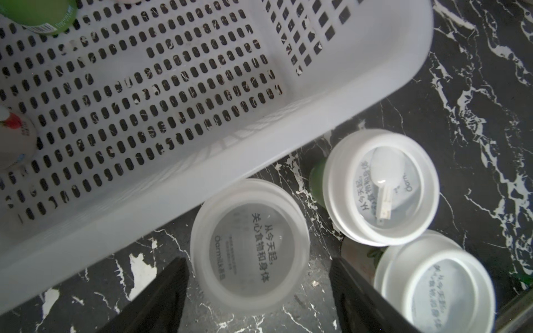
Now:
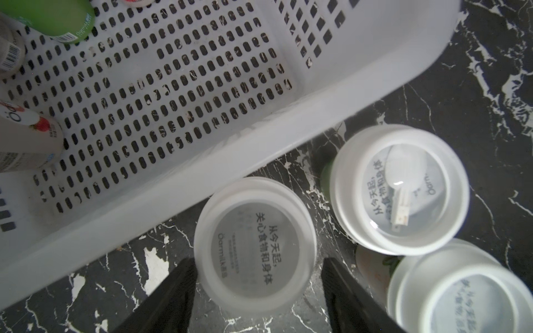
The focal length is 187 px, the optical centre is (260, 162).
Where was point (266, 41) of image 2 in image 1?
[258, 47]
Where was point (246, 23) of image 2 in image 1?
[239, 29]
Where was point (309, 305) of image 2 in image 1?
[299, 302]
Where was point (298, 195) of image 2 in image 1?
[290, 195]
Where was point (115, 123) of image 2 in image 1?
[99, 122]
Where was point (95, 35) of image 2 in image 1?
[77, 28]
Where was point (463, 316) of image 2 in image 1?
[435, 297]
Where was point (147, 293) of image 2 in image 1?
[132, 299]
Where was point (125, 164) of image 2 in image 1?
[110, 165]
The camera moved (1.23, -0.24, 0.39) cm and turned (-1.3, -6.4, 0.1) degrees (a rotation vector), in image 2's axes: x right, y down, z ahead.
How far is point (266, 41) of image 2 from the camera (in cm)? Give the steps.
In image 1: (258, 47)
Lens distortion: small, but non-square pixels can throw off triangulation
Estimated depth ≈ 18.0 cm
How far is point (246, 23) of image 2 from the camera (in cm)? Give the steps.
In image 1: (239, 29)
Lens distortion: small, but non-square pixels can throw off triangulation
Estimated depth ≈ 17.9 cm
